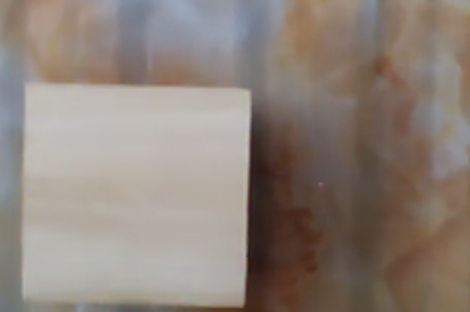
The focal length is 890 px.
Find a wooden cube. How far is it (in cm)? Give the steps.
Position in the image: (136, 150)
Opposite edges: (25, 192), (247, 198)
Size in the image = √((247 - 25)² + (198 - 192)²) = 222 px
True size ≈ 5.9 cm
Depth = focal length · true size / size in the image = 890 · 5.9 / 222 = 23.7 cm
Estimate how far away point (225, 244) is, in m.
0.237
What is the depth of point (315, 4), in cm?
29.2
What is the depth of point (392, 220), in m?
0.296
